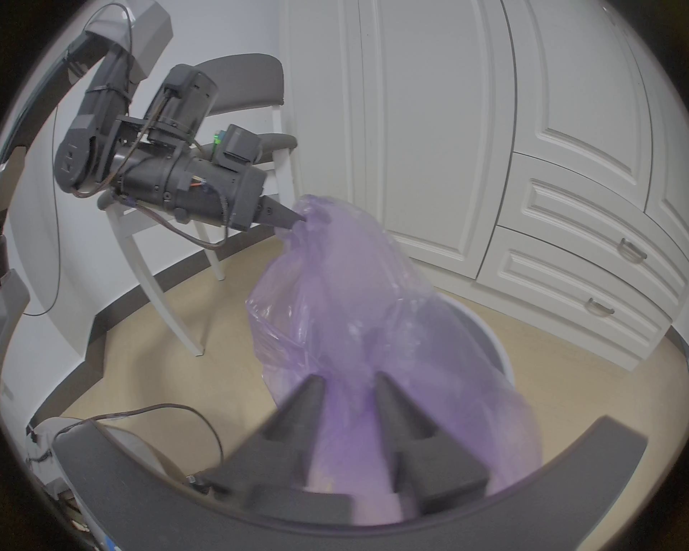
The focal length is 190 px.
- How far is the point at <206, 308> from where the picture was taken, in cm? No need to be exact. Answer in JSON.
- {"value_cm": 56}
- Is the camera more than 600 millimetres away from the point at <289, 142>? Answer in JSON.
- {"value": false}
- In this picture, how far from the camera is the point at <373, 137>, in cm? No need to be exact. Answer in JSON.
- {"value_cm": 47}
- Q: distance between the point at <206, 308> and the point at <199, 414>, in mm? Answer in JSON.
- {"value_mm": 375}
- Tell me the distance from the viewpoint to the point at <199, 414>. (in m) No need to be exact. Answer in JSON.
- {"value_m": 0.28}
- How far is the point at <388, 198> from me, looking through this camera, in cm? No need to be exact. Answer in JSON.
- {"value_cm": 55}
